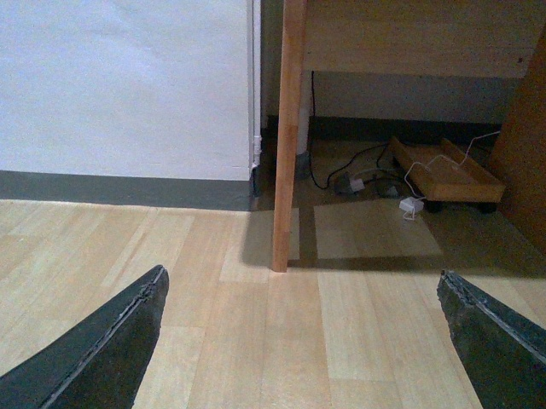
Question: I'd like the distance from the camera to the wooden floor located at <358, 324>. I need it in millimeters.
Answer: 726 mm

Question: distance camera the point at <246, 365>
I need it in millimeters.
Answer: 641 mm

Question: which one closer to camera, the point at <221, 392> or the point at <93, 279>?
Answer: the point at <221, 392>

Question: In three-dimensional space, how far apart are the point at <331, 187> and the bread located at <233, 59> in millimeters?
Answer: not in the image

